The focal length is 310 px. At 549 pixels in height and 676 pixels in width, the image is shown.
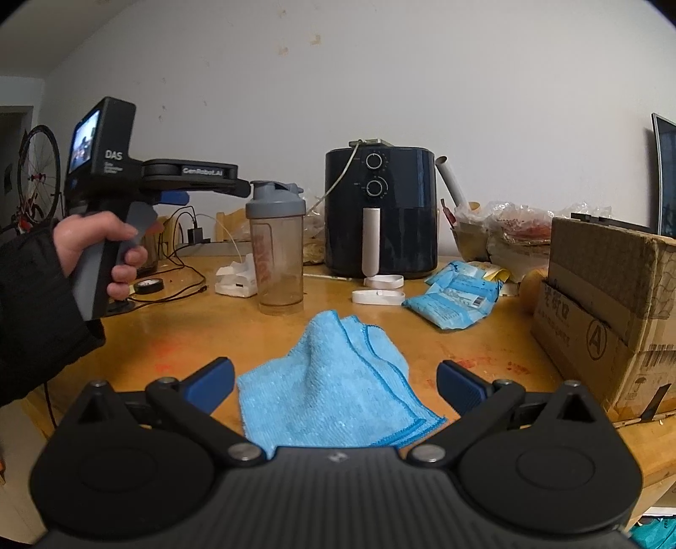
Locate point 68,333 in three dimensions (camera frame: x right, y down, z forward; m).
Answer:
(-0.206, 0.037, 0.174)

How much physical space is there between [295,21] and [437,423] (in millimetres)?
1396

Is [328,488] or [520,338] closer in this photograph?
[328,488]

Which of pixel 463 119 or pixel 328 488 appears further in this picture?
pixel 463 119

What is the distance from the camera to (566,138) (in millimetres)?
810

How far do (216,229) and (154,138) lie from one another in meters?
0.639

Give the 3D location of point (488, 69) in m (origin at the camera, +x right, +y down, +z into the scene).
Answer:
(0.544, -0.772, 0.819)

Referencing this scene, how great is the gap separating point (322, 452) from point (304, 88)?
1.230 metres

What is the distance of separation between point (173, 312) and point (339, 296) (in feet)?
1.001

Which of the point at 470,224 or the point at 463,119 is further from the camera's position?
the point at 463,119

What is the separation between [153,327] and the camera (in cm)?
43.4

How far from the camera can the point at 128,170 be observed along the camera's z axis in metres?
0.201

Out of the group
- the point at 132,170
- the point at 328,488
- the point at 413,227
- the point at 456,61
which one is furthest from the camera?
the point at 456,61

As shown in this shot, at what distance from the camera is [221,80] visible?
1063mm

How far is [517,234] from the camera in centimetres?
47.2

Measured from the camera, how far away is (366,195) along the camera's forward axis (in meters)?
0.623

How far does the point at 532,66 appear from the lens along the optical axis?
761mm

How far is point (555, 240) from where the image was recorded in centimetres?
33.1

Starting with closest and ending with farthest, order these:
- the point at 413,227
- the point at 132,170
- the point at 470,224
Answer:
the point at 132,170 → the point at 413,227 → the point at 470,224

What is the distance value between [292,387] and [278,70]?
1.206 metres

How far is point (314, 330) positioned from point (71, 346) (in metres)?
0.226

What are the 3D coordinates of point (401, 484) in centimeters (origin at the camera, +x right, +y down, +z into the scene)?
(1.2, 3.5, 4.6)

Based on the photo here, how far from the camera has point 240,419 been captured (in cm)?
24.4
